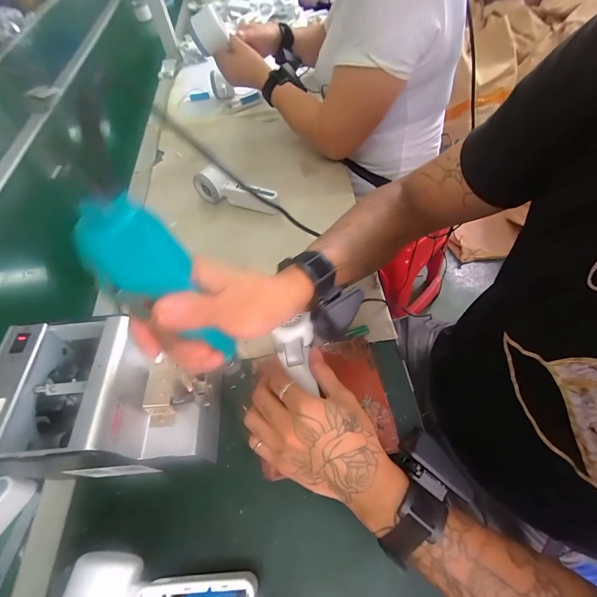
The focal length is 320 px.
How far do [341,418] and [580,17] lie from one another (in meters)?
2.05

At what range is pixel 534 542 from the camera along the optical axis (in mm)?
400

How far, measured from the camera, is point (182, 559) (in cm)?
32.0

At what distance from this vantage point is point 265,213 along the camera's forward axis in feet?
1.90

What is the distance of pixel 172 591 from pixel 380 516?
192mm

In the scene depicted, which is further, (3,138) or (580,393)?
(3,138)

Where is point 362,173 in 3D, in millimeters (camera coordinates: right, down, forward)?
(134, -262, 669)

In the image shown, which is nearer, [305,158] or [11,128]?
[305,158]

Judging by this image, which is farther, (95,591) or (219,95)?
(219,95)

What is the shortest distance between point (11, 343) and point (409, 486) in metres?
0.39

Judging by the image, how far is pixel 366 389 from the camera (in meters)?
0.36

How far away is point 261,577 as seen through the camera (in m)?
0.31

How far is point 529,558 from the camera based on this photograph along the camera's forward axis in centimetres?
25.5

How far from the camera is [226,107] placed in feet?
2.47

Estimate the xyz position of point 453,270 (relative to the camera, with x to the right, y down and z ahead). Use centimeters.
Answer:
(63.9, -11.7, 131.9)

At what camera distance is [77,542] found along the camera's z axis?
1.073 feet

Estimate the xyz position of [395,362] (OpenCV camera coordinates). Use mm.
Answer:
(124, 82, 408)

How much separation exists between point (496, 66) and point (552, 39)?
0.35m

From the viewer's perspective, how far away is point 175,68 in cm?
91.6

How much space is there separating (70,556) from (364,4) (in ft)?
2.50

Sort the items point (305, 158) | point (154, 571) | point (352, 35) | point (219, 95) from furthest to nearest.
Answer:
point (219, 95) > point (305, 158) > point (352, 35) > point (154, 571)

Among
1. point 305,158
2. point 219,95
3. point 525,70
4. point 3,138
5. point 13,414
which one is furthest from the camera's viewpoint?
point 525,70

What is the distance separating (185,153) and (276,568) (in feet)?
2.40
